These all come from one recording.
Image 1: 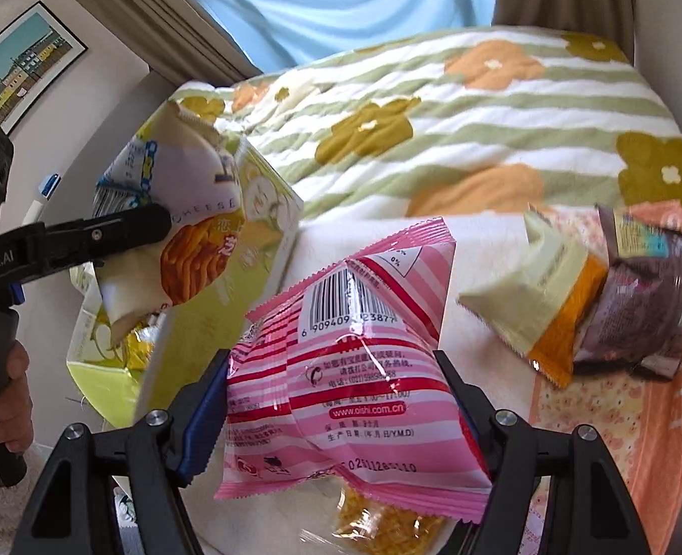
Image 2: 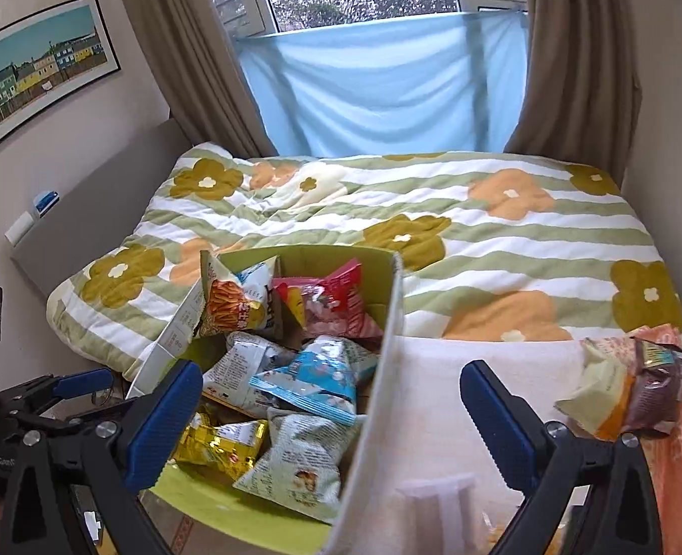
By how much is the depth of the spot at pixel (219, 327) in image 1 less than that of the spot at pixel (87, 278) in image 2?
52.9 cm.
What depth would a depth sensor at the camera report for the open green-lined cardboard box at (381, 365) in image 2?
23.7 cm.
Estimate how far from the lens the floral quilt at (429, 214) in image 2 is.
86.8 cm.
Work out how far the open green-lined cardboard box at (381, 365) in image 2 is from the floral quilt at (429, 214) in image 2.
71.6 cm.
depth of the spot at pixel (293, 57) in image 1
124.1 cm.
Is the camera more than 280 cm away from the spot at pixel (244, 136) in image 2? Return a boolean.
False
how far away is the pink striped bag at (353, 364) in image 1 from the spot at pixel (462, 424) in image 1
3.5 cm.
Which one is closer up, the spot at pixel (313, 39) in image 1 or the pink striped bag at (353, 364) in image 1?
The pink striped bag at (353, 364) in image 1.
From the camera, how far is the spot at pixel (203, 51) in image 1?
107.4 cm.
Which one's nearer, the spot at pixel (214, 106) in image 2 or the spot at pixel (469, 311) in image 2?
The spot at pixel (469, 311) in image 2.
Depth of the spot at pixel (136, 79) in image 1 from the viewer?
107.9 cm.
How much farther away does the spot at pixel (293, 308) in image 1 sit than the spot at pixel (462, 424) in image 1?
3.7 cm.
